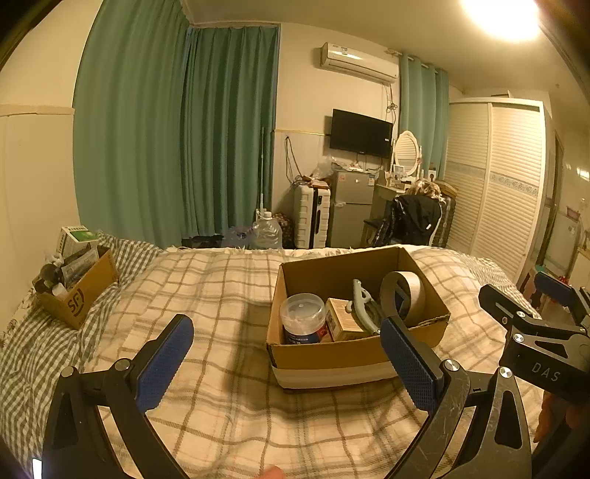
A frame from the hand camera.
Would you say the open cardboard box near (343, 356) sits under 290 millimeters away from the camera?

Yes

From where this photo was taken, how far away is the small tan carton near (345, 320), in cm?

29.1 centimeters or so.

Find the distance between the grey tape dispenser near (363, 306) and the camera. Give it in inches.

Depth: 12.3 inches.

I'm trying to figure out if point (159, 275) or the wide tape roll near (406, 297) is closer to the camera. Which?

Closer: the wide tape roll near (406, 297)

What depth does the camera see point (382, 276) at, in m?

It's roughly 0.383 meters from the lens.

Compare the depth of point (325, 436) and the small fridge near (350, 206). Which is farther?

The small fridge near (350, 206), I'd say.

